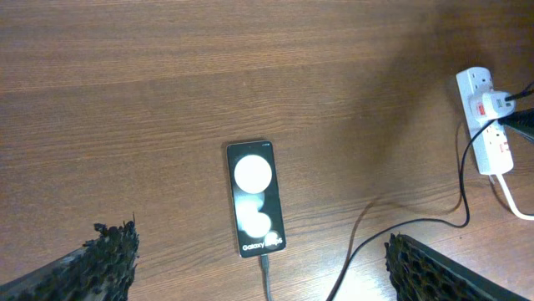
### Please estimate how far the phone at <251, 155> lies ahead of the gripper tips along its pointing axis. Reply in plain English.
In the gripper's forward direction, the gap from the tips to the phone at <251, 155> measures 0.293 metres.

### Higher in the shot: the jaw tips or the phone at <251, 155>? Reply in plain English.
The phone at <251, 155> is higher in the shot.

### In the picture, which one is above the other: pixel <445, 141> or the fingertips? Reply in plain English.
In the picture, pixel <445, 141> is above the fingertips.

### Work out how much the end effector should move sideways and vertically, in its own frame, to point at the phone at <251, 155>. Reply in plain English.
The alignment correction needed for the phone at <251, 155> in the gripper frame is 0.024 metres left and 0.112 metres down.

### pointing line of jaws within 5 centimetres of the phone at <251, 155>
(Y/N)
N

